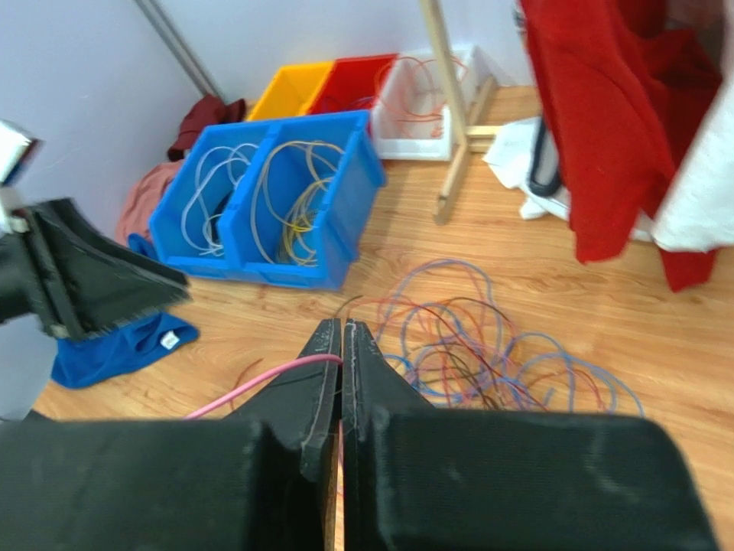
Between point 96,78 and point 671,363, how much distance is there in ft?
3.080

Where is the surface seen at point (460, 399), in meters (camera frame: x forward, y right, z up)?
(0.531, 0.099, -0.131)

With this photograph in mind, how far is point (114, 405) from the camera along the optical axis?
694 millimetres

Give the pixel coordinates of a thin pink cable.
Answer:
[253,387]

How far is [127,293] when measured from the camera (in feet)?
1.167

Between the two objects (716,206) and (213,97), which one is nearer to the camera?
(716,206)

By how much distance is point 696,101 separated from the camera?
50.0 cm

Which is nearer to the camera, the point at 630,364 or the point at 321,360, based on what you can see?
the point at 321,360

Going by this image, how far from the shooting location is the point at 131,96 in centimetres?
88.9

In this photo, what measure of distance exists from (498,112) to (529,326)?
0.358 meters

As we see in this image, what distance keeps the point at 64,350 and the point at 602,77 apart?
2.629 ft

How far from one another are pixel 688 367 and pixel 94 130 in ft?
3.041

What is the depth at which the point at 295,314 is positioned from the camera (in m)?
0.671

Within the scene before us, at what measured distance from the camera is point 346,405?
0.085m

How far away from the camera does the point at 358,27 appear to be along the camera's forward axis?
77.6 centimetres

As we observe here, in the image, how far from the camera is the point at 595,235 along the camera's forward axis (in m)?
0.372

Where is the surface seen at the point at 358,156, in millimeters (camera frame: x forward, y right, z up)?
(669, -13, 161)

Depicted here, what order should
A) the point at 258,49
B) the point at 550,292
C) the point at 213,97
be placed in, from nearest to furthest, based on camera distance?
the point at 550,292
the point at 258,49
the point at 213,97
